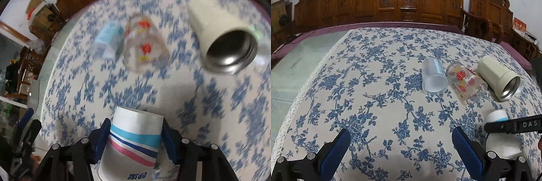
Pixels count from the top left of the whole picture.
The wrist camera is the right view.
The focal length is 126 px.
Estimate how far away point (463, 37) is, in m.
0.61
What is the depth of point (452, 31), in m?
1.00
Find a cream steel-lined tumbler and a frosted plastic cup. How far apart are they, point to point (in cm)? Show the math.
Cream steel-lined tumbler: at (498, 78), depth ≈ 25.6 cm
Frosted plastic cup: at (433, 78), depth ≈ 26.0 cm
Gap in the image plane ≈ 18.4 cm
Depth gap = 26.0 - 25.6 = 0.4 cm
Total distance = √(gap in the image plane² + depth gap²) = √(18.4² + 0.4²) = 18.4 cm
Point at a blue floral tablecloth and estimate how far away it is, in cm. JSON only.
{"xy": [381, 97], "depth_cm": 27.6}
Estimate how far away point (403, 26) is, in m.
1.00
